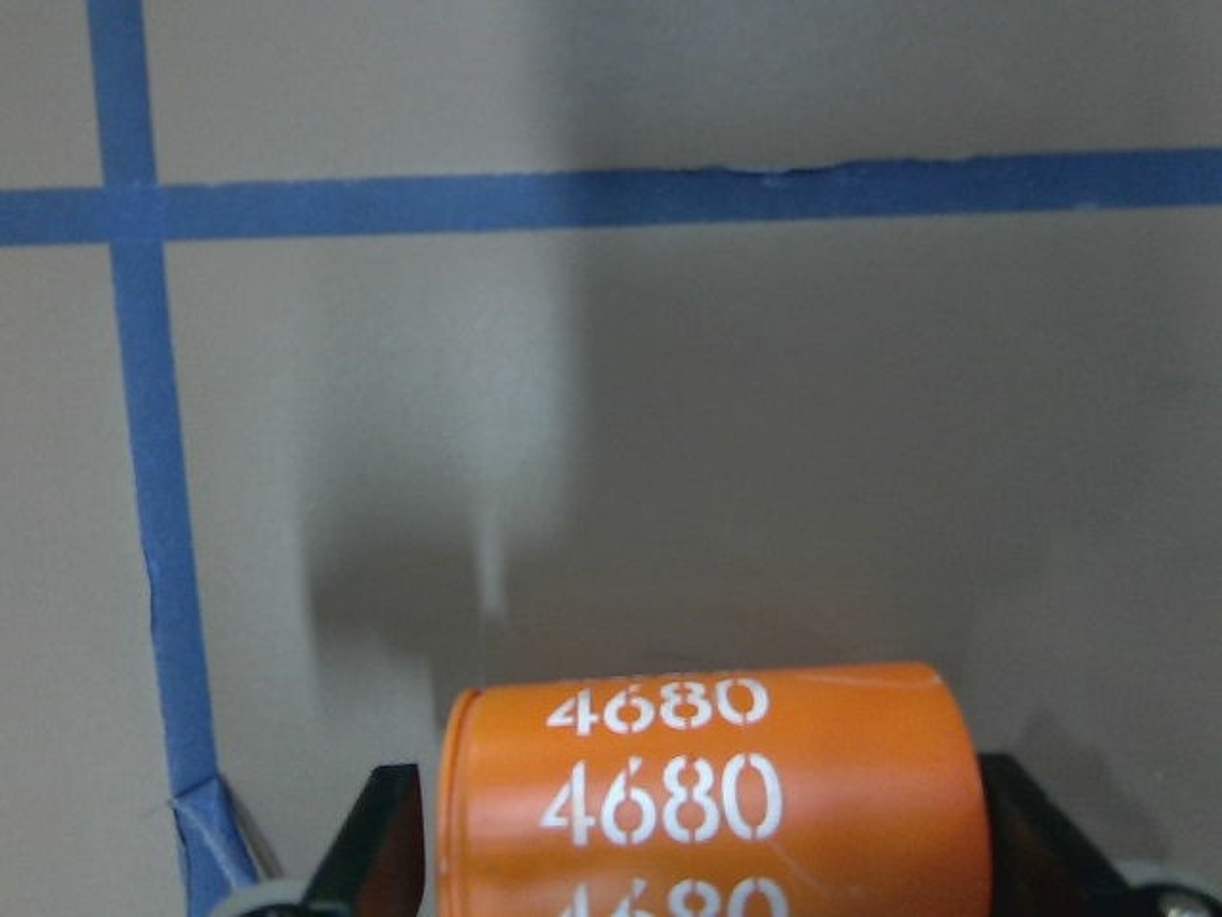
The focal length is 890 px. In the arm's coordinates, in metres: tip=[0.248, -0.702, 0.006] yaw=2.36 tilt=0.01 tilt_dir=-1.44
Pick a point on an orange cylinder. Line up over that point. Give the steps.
Orange cylinder: at (705, 805)
Where the gripper would land: (684, 779)
Error right in the picture: about 0.001 m
Error up in the picture: about 0.012 m (measured in the arm's xy plane; from this camera angle, the point appears below the landing spot)
Picture right, in the arm's axes = (cos(yaw), sin(yaw)) = (cos(2.36), sin(2.36)) = (-0.710, 0.704)
Picture up, in the arm's axes = (-sin(yaw), cos(yaw)) = (-0.704, -0.710)
Move = error right * picture right + error up * picture up = 0.001 * (-0.710, 0.704) + 0.012 * (-0.704, -0.710) = (-0.009, -0.008) m
Goal = tip + move = (0.248, -0.702) + (-0.009, -0.008) = (0.239, -0.710) m
Length of the move = sqrt((-0.009)^2 + (-0.008)^2) = 0.012 m
Lined up already (within 0.02 m)? 0.012 < 0.02, so yes
